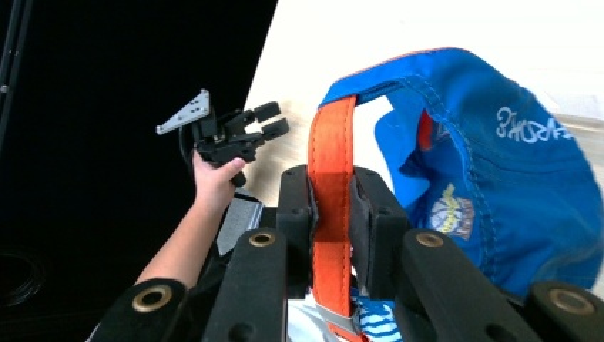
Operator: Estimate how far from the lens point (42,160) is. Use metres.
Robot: About 1.008 metres.
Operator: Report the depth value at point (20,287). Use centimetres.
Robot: About 110.0 centimetres from the camera.
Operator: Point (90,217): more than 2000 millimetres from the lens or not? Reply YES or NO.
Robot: NO.
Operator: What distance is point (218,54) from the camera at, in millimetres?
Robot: Around 1232 millimetres.
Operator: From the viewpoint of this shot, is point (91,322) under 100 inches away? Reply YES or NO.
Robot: YES.
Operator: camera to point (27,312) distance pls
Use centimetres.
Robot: It's roughly 114.3 centimetres from the lens.
